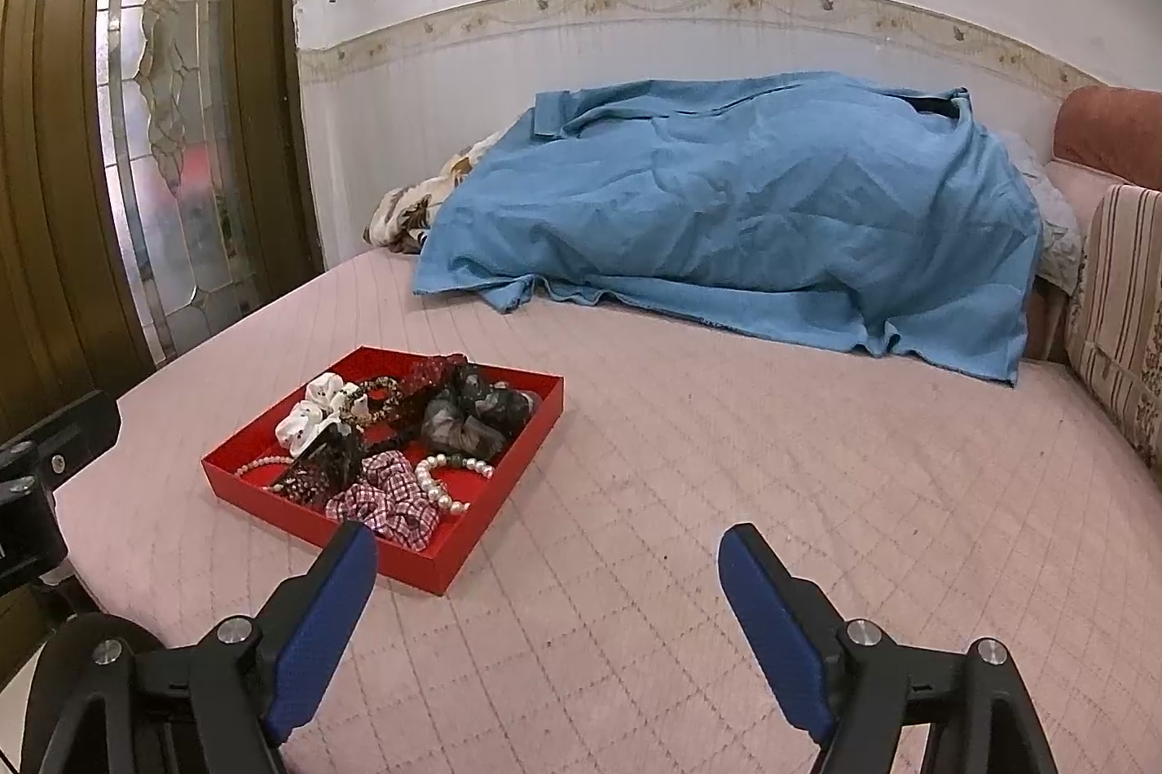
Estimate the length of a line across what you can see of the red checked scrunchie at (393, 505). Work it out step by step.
True size: about 6.3 cm
Edge pixels: (355, 482), (440, 516)
Size in the image = sqrt((440 - 355)^2 + (516 - 482)^2) = 92 px
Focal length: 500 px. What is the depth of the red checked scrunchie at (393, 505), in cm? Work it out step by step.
Distance from the camera = focal length * true size / size in the image = 500 * 6.3 / 92 = 34.2 cm
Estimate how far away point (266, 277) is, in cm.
114.9
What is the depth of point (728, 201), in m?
0.617
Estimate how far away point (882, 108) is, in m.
0.582
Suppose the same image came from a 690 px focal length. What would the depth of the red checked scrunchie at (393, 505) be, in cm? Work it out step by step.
Distance from the camera = focal length * true size / size in the image = 690 * 6.3 / 92 = 47.2 cm
